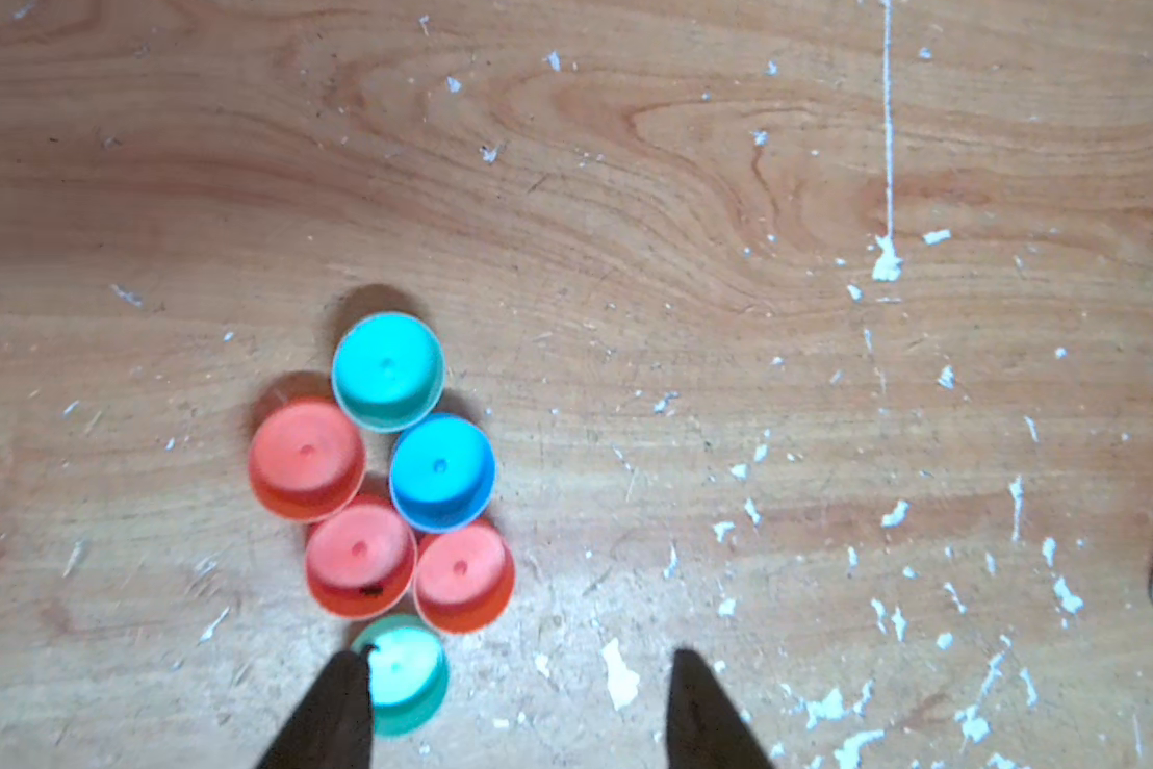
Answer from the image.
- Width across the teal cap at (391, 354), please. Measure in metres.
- Somewhere near 0.027 m.
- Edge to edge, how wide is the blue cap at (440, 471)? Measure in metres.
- Something like 0.026 m.
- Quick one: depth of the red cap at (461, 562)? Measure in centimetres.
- It's 17.9 cm away.
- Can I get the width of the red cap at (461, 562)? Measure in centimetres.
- 2.6 cm, roughly.
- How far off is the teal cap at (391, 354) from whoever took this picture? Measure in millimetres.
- About 170 mm from the camera.
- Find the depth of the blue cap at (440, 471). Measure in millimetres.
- Approximately 176 mm.
